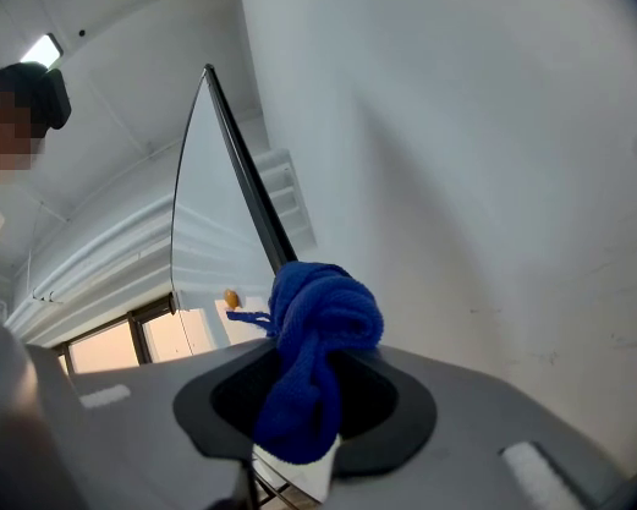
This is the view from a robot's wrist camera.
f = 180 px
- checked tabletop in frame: No.
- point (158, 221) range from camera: 912 millimeters.
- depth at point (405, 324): 535 millimeters.
